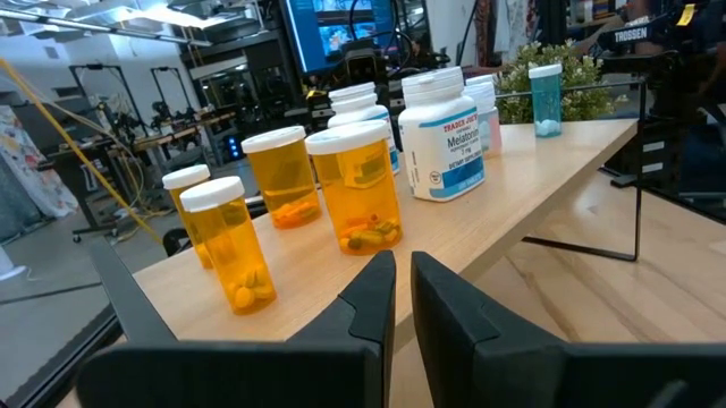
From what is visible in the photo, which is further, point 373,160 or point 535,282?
point 535,282

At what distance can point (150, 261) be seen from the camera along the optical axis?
311.7cm

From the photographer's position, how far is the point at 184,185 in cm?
22.8

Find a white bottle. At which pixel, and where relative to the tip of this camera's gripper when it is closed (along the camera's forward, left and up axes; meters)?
(446, 134), offset (0.131, -0.043, 0.067)

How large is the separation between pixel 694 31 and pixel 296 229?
87.0cm

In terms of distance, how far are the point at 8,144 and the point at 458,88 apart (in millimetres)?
5633

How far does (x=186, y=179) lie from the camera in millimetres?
228

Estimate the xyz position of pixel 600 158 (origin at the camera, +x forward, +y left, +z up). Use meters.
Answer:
(0.293, -0.189, 0.040)

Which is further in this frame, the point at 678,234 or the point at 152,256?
the point at 152,256

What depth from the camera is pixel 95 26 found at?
429.7 centimetres

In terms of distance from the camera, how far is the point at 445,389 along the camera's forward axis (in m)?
0.073

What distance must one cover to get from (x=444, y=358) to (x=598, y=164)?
286 millimetres

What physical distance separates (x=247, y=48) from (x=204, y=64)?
2.068 feet

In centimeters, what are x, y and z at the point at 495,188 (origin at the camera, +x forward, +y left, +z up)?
(26.6, -9.4, 1.3)

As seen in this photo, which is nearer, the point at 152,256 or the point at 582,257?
the point at 582,257

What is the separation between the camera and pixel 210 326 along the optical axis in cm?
18.0

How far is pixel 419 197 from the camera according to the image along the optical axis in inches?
10.56

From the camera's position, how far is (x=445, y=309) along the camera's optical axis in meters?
0.071
